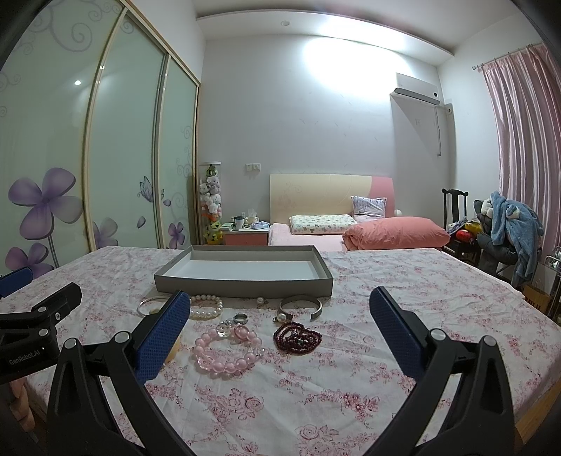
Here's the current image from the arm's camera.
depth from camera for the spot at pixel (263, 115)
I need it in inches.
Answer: 88.9 inches
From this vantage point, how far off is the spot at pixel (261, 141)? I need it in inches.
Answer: 91.1 inches
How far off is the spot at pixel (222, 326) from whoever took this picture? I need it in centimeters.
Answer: 27.2 centimeters
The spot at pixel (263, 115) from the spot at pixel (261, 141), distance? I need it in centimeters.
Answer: 31.4 centimeters
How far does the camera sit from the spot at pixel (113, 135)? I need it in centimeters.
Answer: 95.2 centimeters
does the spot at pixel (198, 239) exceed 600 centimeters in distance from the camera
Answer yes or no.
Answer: No
